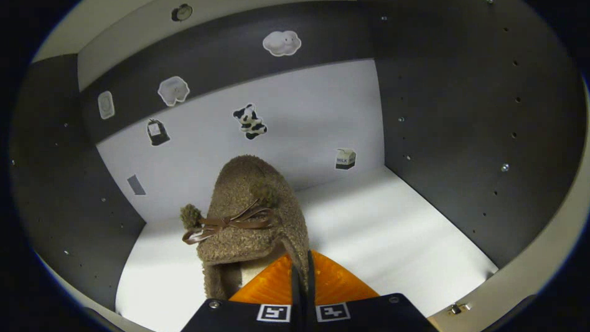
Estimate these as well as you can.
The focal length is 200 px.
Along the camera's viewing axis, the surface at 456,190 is 17.5 cm out.
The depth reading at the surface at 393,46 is 18.8 cm.
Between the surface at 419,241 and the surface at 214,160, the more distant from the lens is the surface at 214,160.
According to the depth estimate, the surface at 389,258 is 18.6 cm from the camera.
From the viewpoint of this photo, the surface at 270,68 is 23.6 cm away.
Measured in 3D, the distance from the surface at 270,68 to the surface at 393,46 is 17.0 cm.
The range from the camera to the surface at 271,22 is 19.9 cm.
